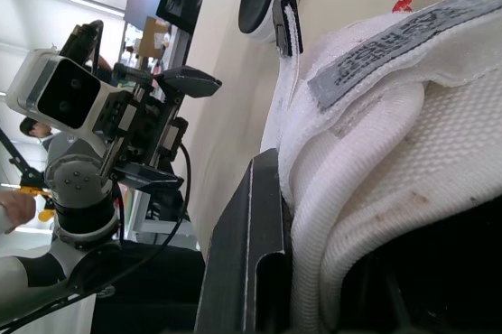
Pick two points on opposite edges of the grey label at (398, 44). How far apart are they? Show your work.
Physical size ≈ 3.6 cm
Opposite edges: (312, 93), (478, 0)
Apparent size = √((478 - 312)² + (93 - 0)²) = 190 px
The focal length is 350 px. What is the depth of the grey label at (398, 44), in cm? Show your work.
Depth = focal length × physical size / apparent size = 350 × 3.6 / 190 = 6.6 cm
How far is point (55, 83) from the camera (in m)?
0.228
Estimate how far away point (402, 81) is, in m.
0.062
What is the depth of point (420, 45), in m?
0.061
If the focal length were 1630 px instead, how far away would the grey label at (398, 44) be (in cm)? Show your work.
Depth = focal length × physical size / apparent size = 1630 × 3.6 / 190 = 30.9 cm
